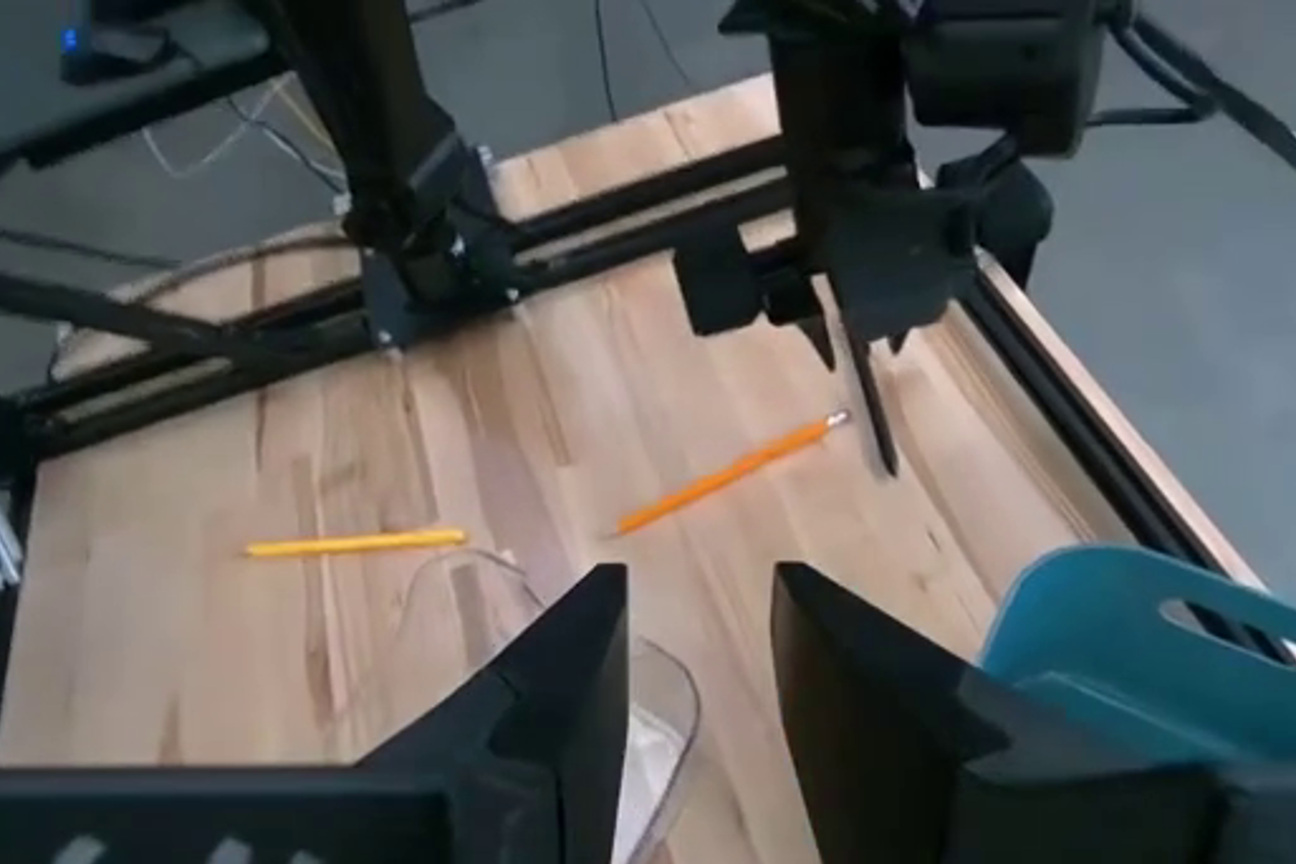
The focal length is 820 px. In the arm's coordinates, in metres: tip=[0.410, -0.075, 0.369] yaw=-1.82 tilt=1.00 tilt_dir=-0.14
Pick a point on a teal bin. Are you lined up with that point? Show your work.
Teal bin: pixel (1191, 698)
Spot straight below the gripper: below the picture
Offset right in the picture ≈ 0.217 m
Offset up in the picture ≈ 0.097 m
Picture right, in the arm's axes = (cos(yaw), sin(yaw)) = (cos(-1.82), sin(-1.82)) = (-0.247, -0.969)
Picture up, in the arm's axes = (-sin(yaw), cos(yaw)) = (0.969, -0.247)
Move = offset right × picture right + offset up × picture up = 0.217 × (-0.247, -0.969) + 0.097 × (0.969, -0.247) = (0.040, -0.234) m
Target = tip + move = (0.410, -0.075) + (0.040, -0.234) = (0.450, -0.309) m
Distance to move = √(0.040² + (-0.234)²) = 0.237 m
Lined up (within 0.02 m)? 0.237 ≥ 0.02, so no
